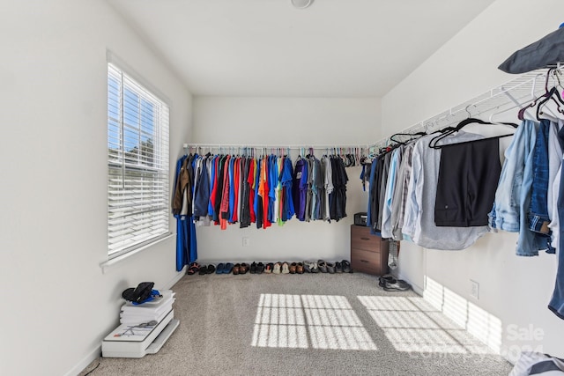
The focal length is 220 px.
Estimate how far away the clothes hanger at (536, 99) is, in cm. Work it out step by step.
Edge pixels: (550, 71), (517, 118)
Real span across the view ≈ 24.8 cm
Span in pixels = sqrt((550 - 517)^2 + (118 - 71)^2) = 57 px
Depth = focal length * real span / span in pixels = 220 * 24.8 / 57 = 95.7 cm
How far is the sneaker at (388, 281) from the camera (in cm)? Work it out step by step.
Edge pixels: (378, 284), (394, 277)
Real span across the view ≈ 21.4 cm
Span in pixels = sqrt((394 - 378)^2 + (284 - 277)^2) = 17 px
Depth = focal length * real span / span in pixels = 220 * 21.4 / 17 = 276.9 cm
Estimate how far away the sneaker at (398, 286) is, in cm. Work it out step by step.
Edge pixels: (383, 287), (411, 287)
Real span across the view ≈ 31.8 cm
Span in pixels = 411 - 383 = 28 px
Depth = focal length * real span / span in pixels = 220 * 31.8 / 28 = 249.9 cm
